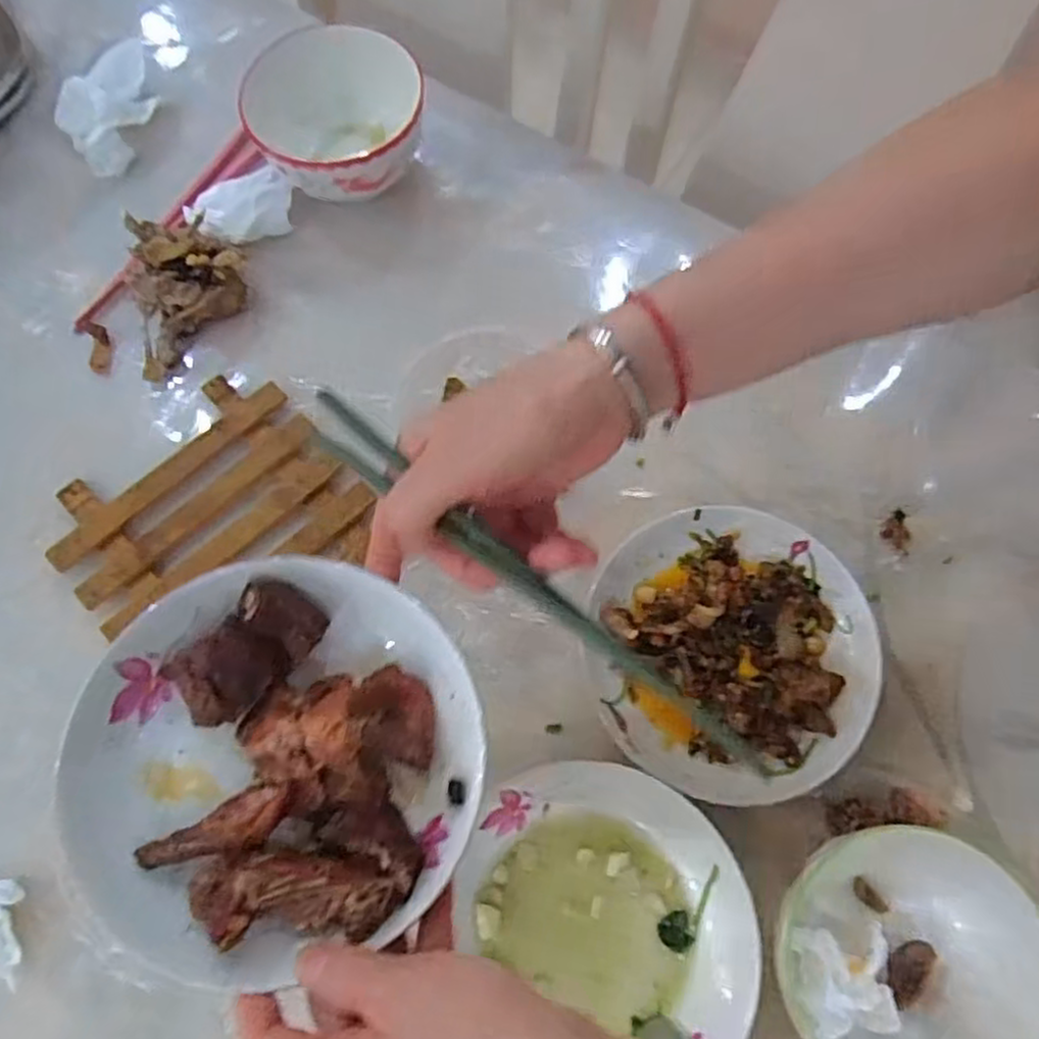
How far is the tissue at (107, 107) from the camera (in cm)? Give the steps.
Endpoints: (54, 123), (145, 57)
True size ≈ 8.5 cm
Apparent size = √((145 - 54)² + (123 - 57)²) = 112 px
Focal length ≈ 750 px
Depth = focal length × true size / apparent size = 750 × 8.5 / 112 = 56.9 cm
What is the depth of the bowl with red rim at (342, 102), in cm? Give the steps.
Endpoints: (237, 108), (423, 108)
True size ≈ 13.5 cm
Apparent size = 423 - 237 = 186 px
Depth = focal length × true size / apparent size = 750 × 13.5 / 186 = 54.4 cm
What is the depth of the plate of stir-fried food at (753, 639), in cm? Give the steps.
Endpoints: (735, 505), (735, 807)
True size ≈ 17.6 cm
Apparent size = 807 - 505 = 302 px
Depth = focal length × true size / apparent size = 750 × 17.6 / 302 = 43.7 cm
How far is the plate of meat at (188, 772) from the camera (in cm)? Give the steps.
Endpoints: (269, 558), (269, 991)
True size ≈ 18.8 cm
Apparent size = 991 - 558 = 433 px
Depth = focal length × true size / apparent size = 750 × 18.8 / 433 = 32.6 cm
